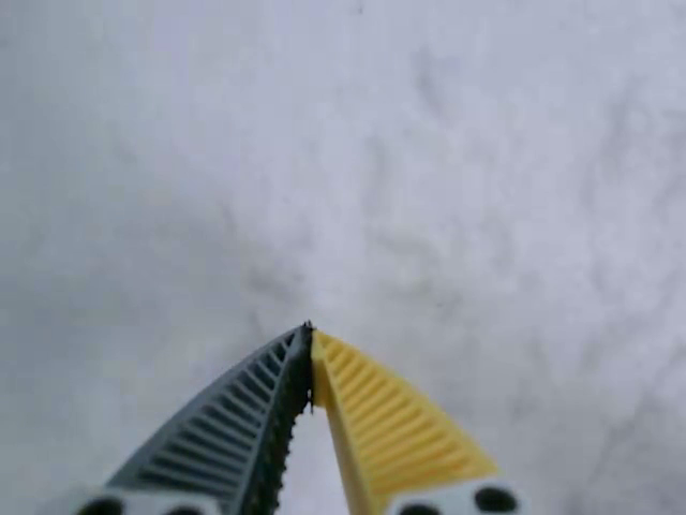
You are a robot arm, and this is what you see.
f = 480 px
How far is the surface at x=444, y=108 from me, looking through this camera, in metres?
Looks like 0.119 m.

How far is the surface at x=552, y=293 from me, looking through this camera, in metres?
Looks like 0.129 m.

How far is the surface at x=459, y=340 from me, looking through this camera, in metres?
Looks like 0.134 m.

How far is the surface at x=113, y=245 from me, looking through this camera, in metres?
Looks like 0.132 m.

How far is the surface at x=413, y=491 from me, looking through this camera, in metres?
Looks like 0.080 m.

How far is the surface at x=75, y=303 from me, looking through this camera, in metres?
Looks like 0.136 m.

